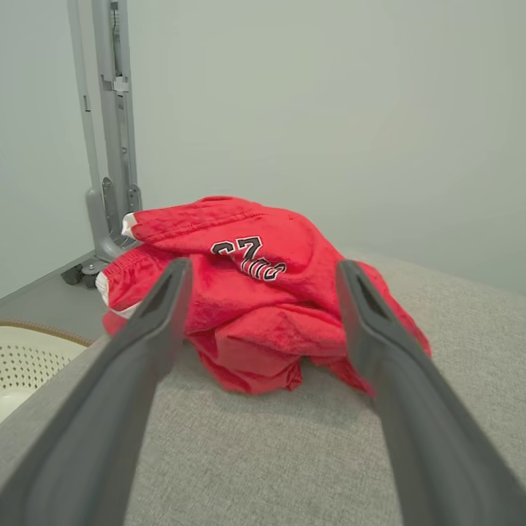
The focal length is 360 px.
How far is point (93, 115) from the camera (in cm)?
83.6
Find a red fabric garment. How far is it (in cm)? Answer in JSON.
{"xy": [264, 313], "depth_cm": 21.9}
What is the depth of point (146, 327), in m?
0.077
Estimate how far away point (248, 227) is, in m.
0.256
